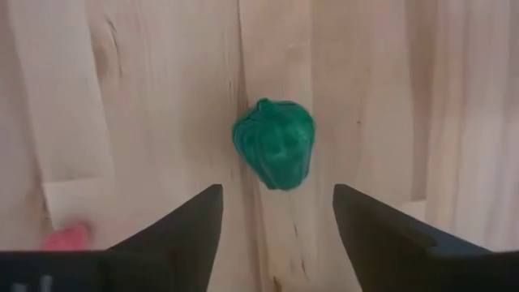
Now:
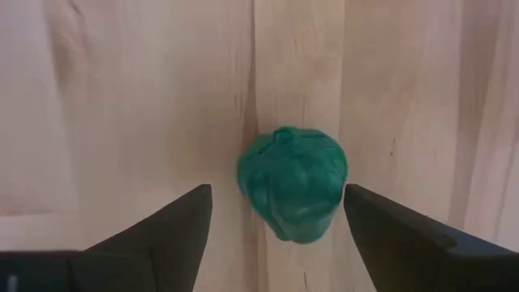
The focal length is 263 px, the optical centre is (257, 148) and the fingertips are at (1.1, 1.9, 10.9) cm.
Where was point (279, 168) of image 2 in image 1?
[261, 127]
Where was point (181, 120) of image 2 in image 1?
[189, 103]
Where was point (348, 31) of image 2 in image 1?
[314, 26]
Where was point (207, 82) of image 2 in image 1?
[208, 71]
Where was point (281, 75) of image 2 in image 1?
[264, 62]
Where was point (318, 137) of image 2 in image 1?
[290, 105]
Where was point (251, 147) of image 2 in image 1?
[242, 116]
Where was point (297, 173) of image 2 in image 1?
[274, 129]
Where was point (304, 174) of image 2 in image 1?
[279, 130]
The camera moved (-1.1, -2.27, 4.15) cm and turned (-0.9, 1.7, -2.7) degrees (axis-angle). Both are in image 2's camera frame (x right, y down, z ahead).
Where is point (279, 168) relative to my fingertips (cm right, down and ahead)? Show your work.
Same point in image 1: (261, 127)
Lens distortion: small
With the camera's turn undone = (261, 127) rotated by (0.9, -1.7, 2.7) degrees = (254, 123)
Parallax in y = 123 - 168 = -45 px
Pixels from centre = 123 - 148 = -25 px
Depth = (focal length · move down - pixels from centre · move ahead) / parallax = (263 · (-2.27) - (-25) · 4.15) / (-45) = (-597.01 - (-103.75)) / (-45) = -493.26 / (-45) = 11.0 cm
Right of the camera = (x - centre x) · depth / focal length = (279 - 257) · 11.0 / 263 = 0.9 cm
Down from the camera = (y - centre y) · depth / focal length = (168 - 148) · 11.0 / 263 = 0.8 cm
Offset = (right, down, depth) - fingertips = (0.9, 0.8, 11.0) - (1.1, 1.9, 10.9) = (-0.2, -1.1, 0.1) cm
Between the fingers? yes
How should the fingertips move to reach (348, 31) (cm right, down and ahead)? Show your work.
Same point in image 1: (314, 26)
Lens distortion: small
With the camera's turn undone = (314, 26) rotated by (0.9, -1.7, 2.7) degrees = (312, 24)
Parallax in x = 312 - 348 = -36 px
Pixels from centre = 312 - 257 = 55 px
Depth = (focal length · move right - pixels from centre · move ahead) / parallax = (263 · (-1.1) - 55 · 4.15) / (-36) = (-289.3 - 228.25) / (-36) = -517.55 / (-36) = 14.4 cm
Right of the camera = (x - centre x) · depth / focal length = (348 - 257) · 14.4 / 263 = 5.0 cm
Down from the camera = (y - centre y) · depth / focal length = (31 - 148) · 14.4 / 263 = -6.4 cm
Offset = (right, down, depth) - fingertips = (5.0, -6.4, 14.4) - (1.1, 1.9, 10.9) = (3.9, -8.3, 3.5) cm
Between the fingers? no
